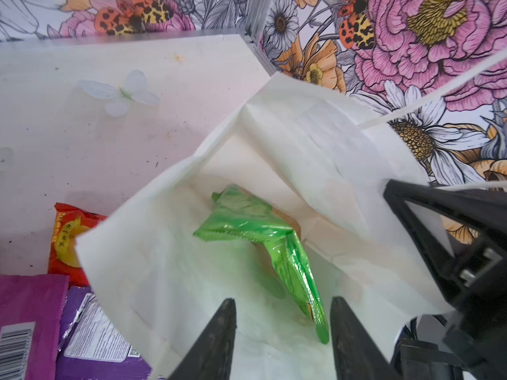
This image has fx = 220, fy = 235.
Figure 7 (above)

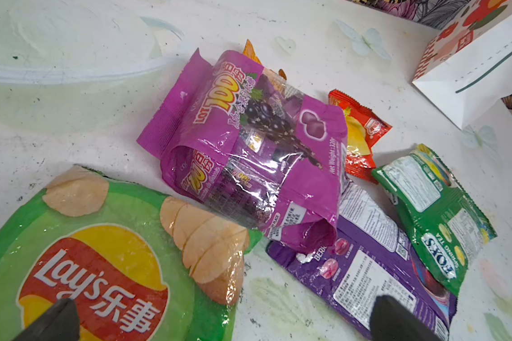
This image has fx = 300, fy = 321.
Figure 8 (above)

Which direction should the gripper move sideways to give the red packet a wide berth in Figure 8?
left
